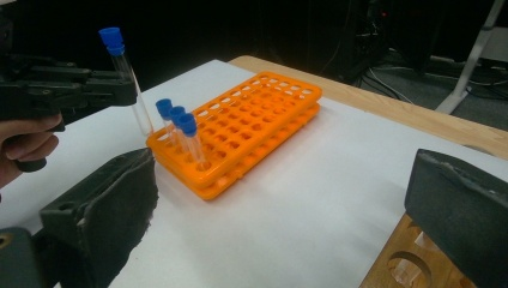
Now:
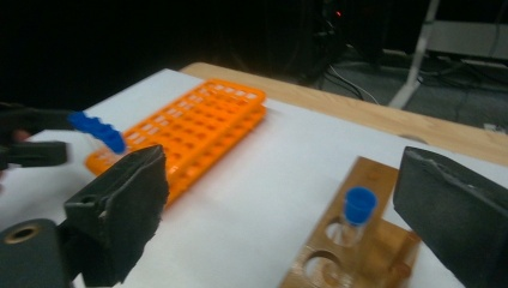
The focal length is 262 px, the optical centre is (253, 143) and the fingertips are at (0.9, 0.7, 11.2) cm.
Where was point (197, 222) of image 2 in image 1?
[251, 210]
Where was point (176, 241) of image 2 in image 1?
[232, 227]
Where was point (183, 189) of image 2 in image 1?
[239, 177]
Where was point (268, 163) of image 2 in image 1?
[322, 161]
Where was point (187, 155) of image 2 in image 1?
[243, 144]
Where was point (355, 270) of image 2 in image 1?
[444, 276]
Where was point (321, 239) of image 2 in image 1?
[403, 240]
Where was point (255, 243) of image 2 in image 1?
[312, 237]
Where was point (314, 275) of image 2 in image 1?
[396, 276]
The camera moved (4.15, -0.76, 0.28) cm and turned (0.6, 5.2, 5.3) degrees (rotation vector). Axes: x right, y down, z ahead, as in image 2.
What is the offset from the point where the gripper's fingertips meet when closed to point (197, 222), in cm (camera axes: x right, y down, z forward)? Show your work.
Same point in image 1: (251, 210)
Lens distortion: small
Corrected for the turn = (251, 210) rotated by (-0.6, -5.2, -5.3) degrees = (234, 214)
Shift in x = 234 - 197 = 37 px
Pixels from centre = 234 - 253 = -19 px
Depth = (focal length · move right - pixels from centre · move ahead) / shift = (262 · 4.15 - (-19) · 0.28) / 37 = (1087.3 - (-5.32)) / 37 = 1092.62 / 37 = 29.5 cm
Right of the camera = (x - centre x) · depth / focal length = (197 - 253) · 29.5 / 262 = -6.3 cm
Down from the camera = (y - centre y) · depth / focal length = (222 - 143) · 29.5 / 262 = 8.9 cm
From the fingertips = (right, down, depth) - fingertips = (-6.3, 8.9, 29.5) - (0.9, 0.7, 11.2) = (-7.2, 8.2, 18.3) cm
Between the fingers? no
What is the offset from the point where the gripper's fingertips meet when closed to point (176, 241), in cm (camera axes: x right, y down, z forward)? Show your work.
Same point in image 1: (232, 227)
Lens distortion: small
Corrected for the turn = (232, 227) rotated by (-0.6, -5.2, -5.3) degrees = (216, 234)
Shift in x = 216 - 176 = 40 px
Pixels from centre = 216 - 253 = -37 px
Depth = (focal length · move right - pixels from centre · move ahead) / shift = (262 · 4.15 - (-37) · 0.28) / 40 = (1087.3 - (-10.36)) / 40 = 1097.66 / 40 = 27.4 cm
Right of the camera = (x - centre x) · depth / focal length = (176 - 253) · 27.4 / 262 = -8.1 cm
Down from the camera = (y - centre y) · depth / focal length = (241 - 143) · 27.4 / 262 = 10.2 cm
From the fingertips = (right, down, depth) - fingertips = (-8.1, 10.2, 27.4) - (0.9, 0.7, 11.2) = (-9.0, 9.5, 16.2) cm
Between the fingers? no
